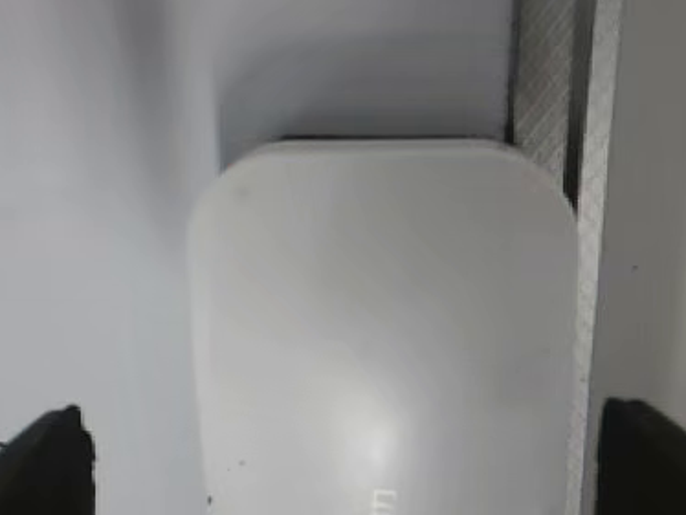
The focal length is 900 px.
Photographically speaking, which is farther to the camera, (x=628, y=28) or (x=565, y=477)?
(x=565, y=477)

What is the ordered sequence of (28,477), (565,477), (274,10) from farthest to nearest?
(565,477) > (274,10) > (28,477)

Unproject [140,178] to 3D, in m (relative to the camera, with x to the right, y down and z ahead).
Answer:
(-0.040, -0.016, 0.180)

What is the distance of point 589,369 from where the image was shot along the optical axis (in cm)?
19.5

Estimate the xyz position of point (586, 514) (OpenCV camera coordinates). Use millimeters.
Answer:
(56, 59, 206)

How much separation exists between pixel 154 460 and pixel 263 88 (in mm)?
89

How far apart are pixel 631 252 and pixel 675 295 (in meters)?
0.01

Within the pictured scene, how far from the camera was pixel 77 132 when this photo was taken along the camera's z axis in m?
0.18

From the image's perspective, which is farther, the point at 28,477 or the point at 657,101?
the point at 657,101

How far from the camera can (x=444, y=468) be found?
0.18 metres

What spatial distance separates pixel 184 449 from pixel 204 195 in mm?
64

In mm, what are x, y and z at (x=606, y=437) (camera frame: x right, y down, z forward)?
(33, 23, 112)

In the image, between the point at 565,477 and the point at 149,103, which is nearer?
the point at 149,103

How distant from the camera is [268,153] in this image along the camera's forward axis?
0.552 feet

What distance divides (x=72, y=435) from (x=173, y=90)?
0.08m

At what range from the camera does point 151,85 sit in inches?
6.81

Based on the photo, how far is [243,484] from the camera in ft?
0.62

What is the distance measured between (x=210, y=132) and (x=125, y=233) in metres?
0.03

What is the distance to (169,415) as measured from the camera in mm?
199

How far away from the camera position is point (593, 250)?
0.606 ft

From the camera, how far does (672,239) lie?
18.3cm

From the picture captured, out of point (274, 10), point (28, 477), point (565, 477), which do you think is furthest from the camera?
point (565, 477)

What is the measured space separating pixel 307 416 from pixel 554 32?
8.8 cm
